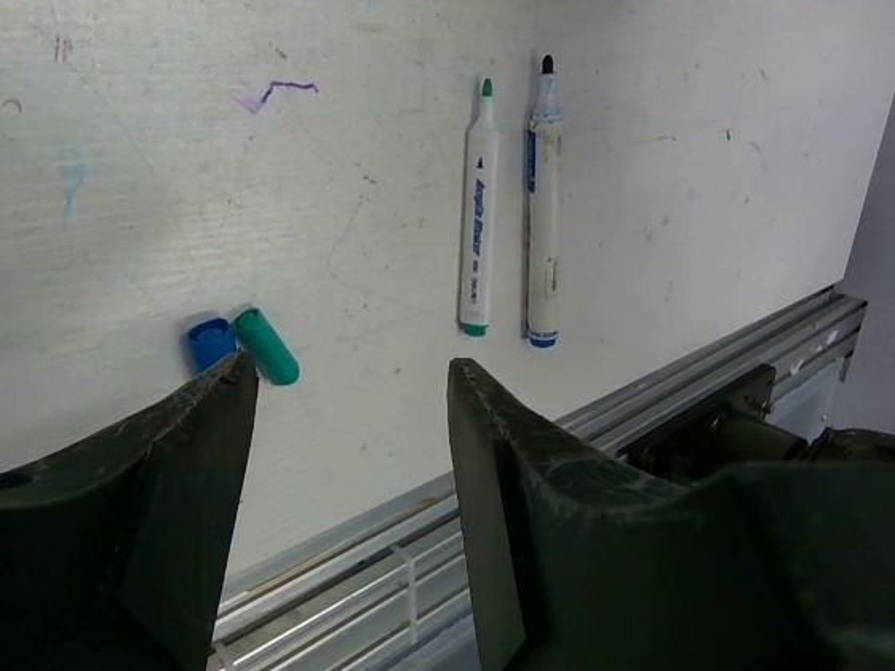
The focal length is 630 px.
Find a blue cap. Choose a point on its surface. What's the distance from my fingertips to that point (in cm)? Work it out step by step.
Where the fingertips would meet: at (349, 370), depth ≈ 14.9 cm
Blue cap: at (211, 341), depth ≈ 20.8 cm
Forward = object depth - fingertip depth = 20.8 - 14.9 = 5.9 cm
Right of the fingertips ≈ -4.8 cm
Down from the fingertips ≈ -0.3 cm
Distance = sqrt(forward^2 + right^2 + down^2) = sqrt(5.9^2 + (-4.8)^2 + (-0.3)^2) = 7.6 cm
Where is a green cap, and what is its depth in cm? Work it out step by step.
Position in the image: (275, 361)
Edges: (242, 315), (290, 382)
Apparent span = sqrt((290 - 242)^2 + (382 - 315)^2) = 82 px
Real span ≈ 3.1 cm
Distance = focal length * real span / apparent span = 630 * 3.1 / 82 = 23.8 cm
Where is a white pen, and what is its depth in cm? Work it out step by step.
Position in the image: (548, 117)
Edges: (540, 347), (547, 56)
Apparent span = sqrt((547 - 540)^2 + (347 - 56)^2) = 291 px
Real span ≈ 13.7 cm
Distance = focal length * real span / apparent span = 630 * 13.7 / 291 = 29.7 cm
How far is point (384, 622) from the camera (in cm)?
33.4
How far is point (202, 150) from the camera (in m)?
0.20
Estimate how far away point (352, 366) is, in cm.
26.2
